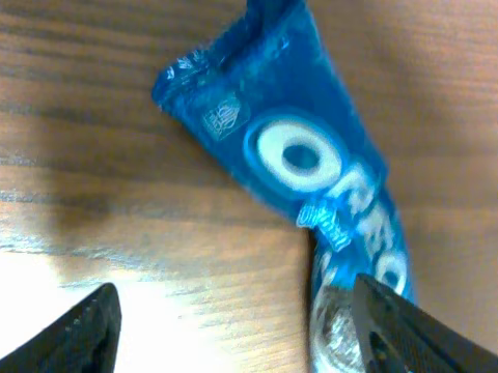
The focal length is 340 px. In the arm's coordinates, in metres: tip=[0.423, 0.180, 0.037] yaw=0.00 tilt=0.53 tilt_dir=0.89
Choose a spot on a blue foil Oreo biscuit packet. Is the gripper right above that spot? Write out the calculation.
Blue foil Oreo biscuit packet: at (253, 91)
Going straight down, the gripper lands at: (190, 268)
Offset right in the image ≈ 0.012 m
Offset up in the image ≈ 0.064 m
Image right, in the arm's axes = (cos(yaw), sin(yaw)) = (cos(0.00), sin(0.00)) = (1.000, 0.000)
Image up, in the arm's axes = (-sin(yaw), cos(yaw)) = (0.000, 1.000)
Move = offset right × image right + offset up × image up = 0.012 × (1.000, 0.000) + 0.064 × (0.000, 1.000) = (0.012, 0.064) m
Goal = tip + move = (0.423, 0.180) + (0.012, 0.064) = (0.435, 0.244) m
Length of the move = √(0.012² + 0.064²) = 0.065 m
Lined up (within 0.02 m)? 0.065 ≥ 0.02, so no
